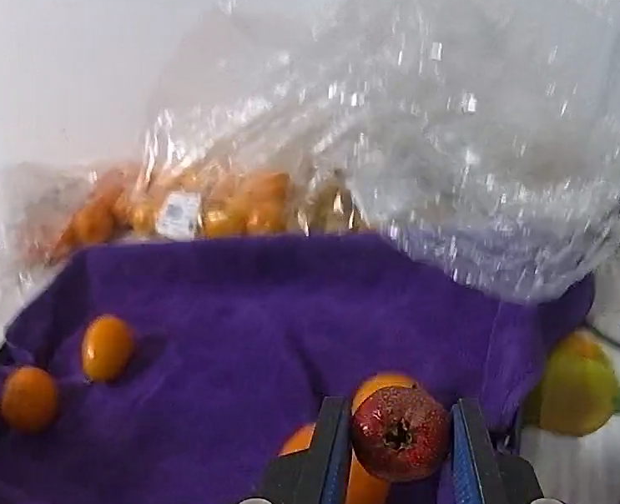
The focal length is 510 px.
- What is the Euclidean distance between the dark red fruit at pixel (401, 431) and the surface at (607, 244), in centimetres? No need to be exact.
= 16
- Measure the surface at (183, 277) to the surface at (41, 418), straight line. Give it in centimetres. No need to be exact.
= 14
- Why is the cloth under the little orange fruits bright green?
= The cloth isn't green; it's purple.
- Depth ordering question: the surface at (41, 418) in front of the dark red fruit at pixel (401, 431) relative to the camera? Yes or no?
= no
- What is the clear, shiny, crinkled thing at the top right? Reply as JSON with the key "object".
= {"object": "plastic bag"}
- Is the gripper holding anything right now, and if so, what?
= A small dark red fruit
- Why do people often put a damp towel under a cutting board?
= To stop it slipping
